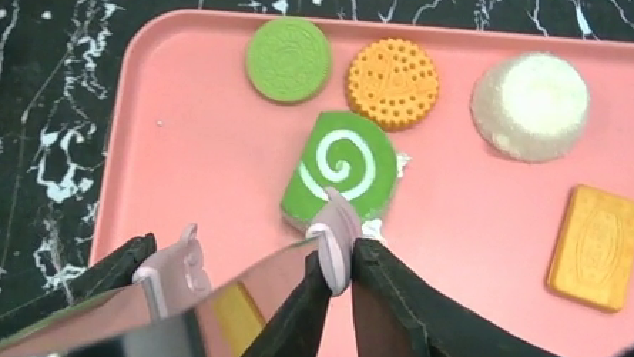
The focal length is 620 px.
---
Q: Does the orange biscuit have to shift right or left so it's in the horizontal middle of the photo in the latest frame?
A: left
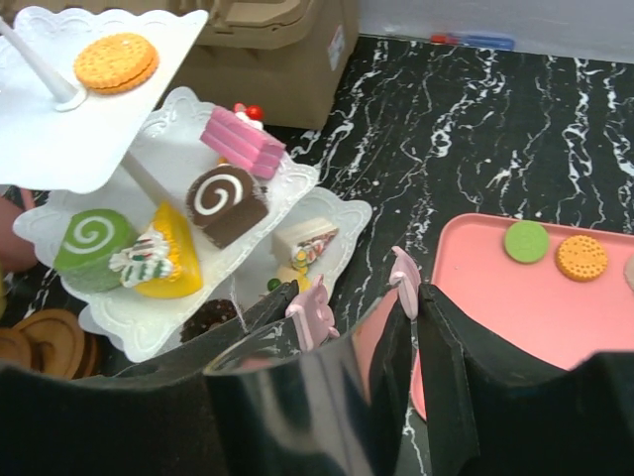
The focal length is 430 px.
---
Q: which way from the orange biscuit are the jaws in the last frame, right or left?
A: left
